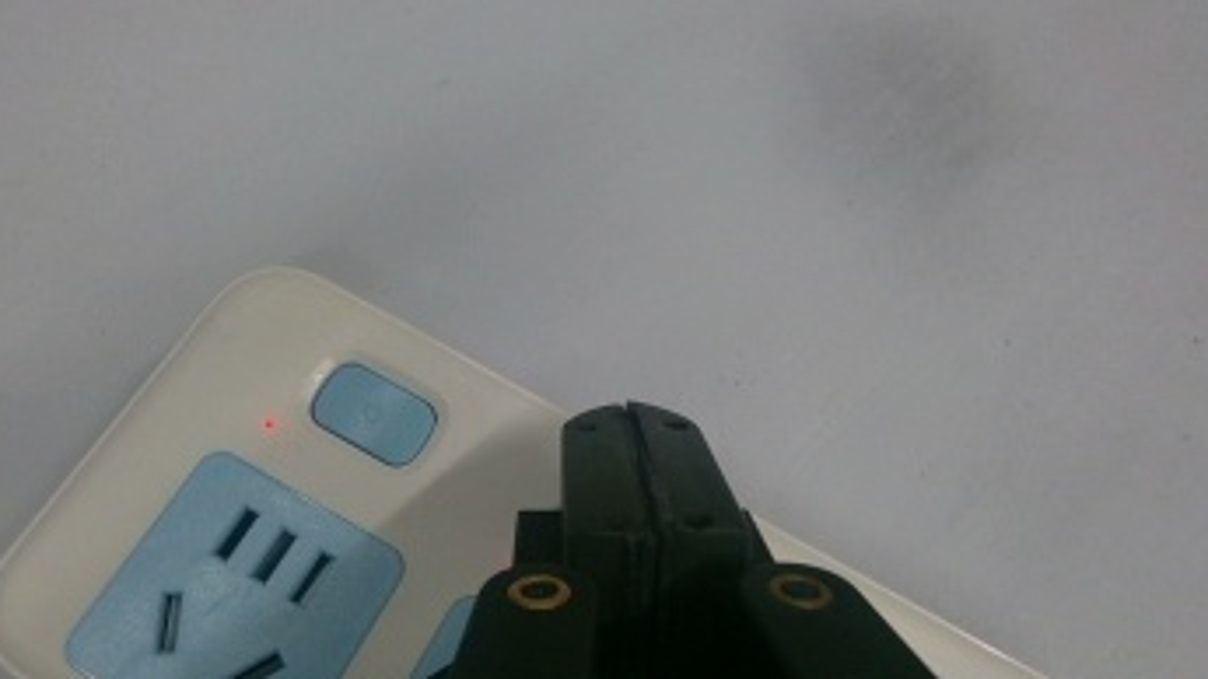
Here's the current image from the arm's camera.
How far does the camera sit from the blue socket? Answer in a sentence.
The range from the camera to the blue socket is 104 mm.
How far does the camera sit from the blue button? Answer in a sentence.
The range from the camera to the blue button is 115 mm.
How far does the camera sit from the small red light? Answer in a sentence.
The range from the camera to the small red light is 112 mm.
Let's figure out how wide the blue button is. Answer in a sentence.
The width across the blue button works out to 12 mm.
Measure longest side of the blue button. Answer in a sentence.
The longest measurement of the blue button is around 18 mm.
